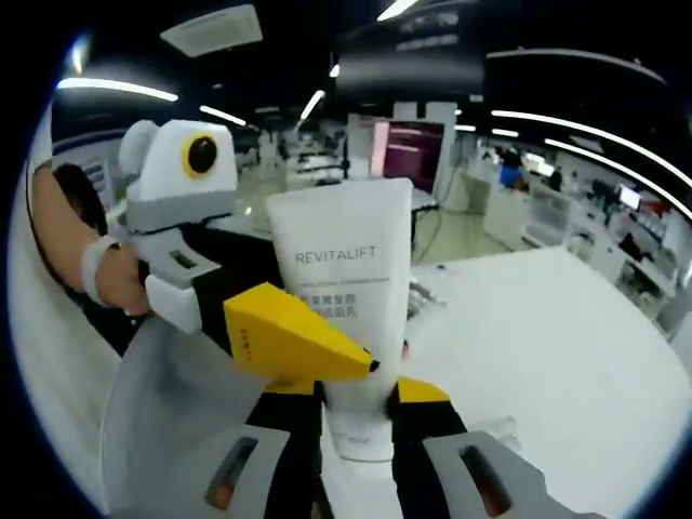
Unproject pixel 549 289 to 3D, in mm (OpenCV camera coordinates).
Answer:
(544, 55, 491)

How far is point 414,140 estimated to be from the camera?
59.2cm

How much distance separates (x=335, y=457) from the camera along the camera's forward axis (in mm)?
198

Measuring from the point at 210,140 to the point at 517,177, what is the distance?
117.04 inches

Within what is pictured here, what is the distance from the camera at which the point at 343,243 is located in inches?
2.91

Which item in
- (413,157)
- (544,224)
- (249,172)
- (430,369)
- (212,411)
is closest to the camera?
(212,411)

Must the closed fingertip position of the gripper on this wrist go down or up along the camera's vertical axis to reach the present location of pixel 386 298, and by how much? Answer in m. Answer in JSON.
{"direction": "up", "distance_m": 0.046}

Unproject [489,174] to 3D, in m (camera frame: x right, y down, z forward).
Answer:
(1.673, -1.241, 2.450)

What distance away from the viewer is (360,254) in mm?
74

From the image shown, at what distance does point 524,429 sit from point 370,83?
0.909 m

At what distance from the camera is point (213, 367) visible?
281 mm

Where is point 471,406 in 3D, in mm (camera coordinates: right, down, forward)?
(156, 189, 251)

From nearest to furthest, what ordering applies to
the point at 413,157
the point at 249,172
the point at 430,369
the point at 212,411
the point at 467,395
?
the point at 212,411, the point at 467,395, the point at 430,369, the point at 413,157, the point at 249,172

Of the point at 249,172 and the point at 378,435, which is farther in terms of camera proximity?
the point at 249,172

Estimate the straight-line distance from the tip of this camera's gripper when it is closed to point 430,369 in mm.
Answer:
228

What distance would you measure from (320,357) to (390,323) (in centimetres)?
2.7

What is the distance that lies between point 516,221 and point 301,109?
13.824 feet

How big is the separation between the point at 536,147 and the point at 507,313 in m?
5.007

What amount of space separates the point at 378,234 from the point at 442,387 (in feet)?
0.981

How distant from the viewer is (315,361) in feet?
0.223

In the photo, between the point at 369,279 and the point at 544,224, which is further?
the point at 544,224

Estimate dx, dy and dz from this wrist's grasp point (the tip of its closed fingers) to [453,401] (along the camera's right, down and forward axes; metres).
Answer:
(0.118, 0.127, 0.134)

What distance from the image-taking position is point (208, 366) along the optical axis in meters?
0.281

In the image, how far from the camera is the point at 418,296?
45.8 cm

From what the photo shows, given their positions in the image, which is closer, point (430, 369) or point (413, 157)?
point (430, 369)

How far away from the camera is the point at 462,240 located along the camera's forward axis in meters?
2.437

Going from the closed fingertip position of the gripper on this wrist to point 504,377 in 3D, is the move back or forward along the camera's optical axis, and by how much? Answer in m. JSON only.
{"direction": "forward", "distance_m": 0.156}
